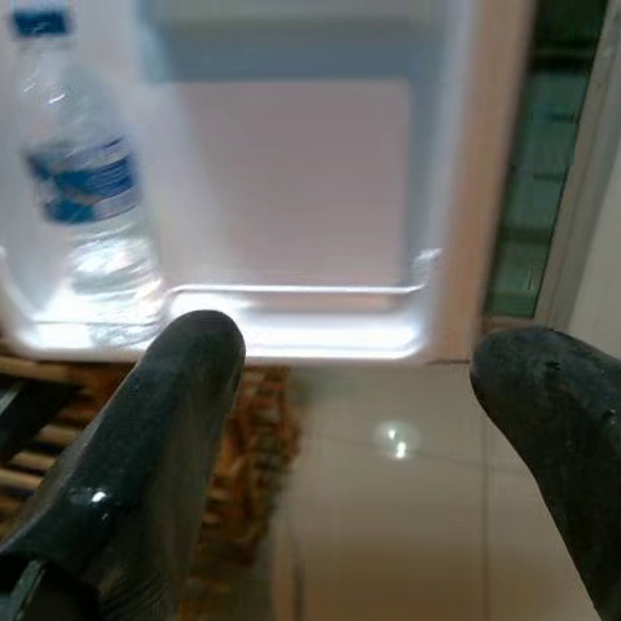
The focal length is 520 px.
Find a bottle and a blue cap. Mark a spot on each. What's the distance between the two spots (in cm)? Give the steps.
Bottle: at (76, 149), depth ≈ 30.9 cm
Blue cap: at (31, 22), depth ≈ 28.4 cm
Gap across the image ≈ 6.3 cm
Depth gap = 30.9 - 28.4 = 2.5 cm
Straight-line distance = √(gap across the image² + depth gap²) = √(6.3² + 2.5²) = 6.8 cm
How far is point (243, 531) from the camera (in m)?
0.90
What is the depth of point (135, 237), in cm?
34.0
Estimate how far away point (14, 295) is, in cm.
35.9
